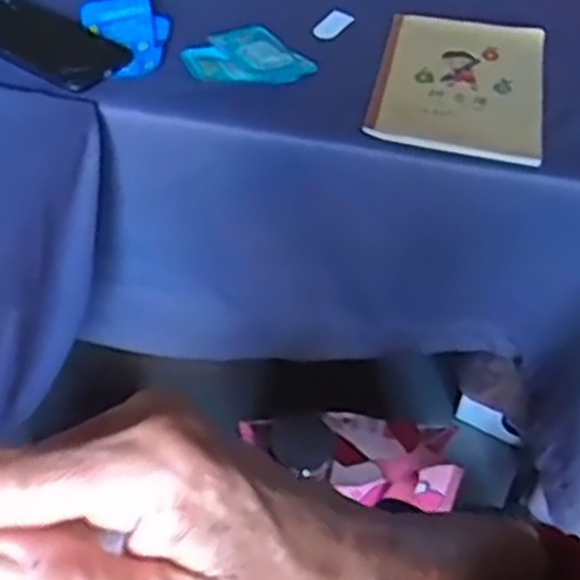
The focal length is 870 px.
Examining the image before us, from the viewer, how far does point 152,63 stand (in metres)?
0.752

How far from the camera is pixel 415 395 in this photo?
1172 mm

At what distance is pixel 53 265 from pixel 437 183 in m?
0.320

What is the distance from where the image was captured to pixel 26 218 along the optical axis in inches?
24.25

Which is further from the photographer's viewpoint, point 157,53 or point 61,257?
point 157,53

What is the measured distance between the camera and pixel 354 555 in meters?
0.262

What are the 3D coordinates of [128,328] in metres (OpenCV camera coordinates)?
(-0.163, 0.038, 0.875)

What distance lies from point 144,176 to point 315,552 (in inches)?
22.27

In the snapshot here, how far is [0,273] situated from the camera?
1.986ft

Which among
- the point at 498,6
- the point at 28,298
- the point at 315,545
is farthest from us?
the point at 498,6

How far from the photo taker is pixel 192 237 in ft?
2.685

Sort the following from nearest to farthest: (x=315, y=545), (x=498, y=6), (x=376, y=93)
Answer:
(x=315, y=545)
(x=376, y=93)
(x=498, y=6)

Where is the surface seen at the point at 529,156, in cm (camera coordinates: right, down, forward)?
(19.3, -10.8, 69.9)

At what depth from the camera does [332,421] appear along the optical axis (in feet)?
3.089

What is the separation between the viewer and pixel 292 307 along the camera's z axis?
87.2 cm

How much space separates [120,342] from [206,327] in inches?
3.51

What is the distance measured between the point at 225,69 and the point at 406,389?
1.877 ft

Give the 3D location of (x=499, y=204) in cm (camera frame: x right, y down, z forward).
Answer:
(17.6, -7.2, 72.6)

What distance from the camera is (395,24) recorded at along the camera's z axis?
831mm

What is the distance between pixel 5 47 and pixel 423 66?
37.2cm

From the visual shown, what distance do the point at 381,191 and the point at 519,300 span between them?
192 millimetres

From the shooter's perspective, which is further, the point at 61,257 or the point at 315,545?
the point at 61,257
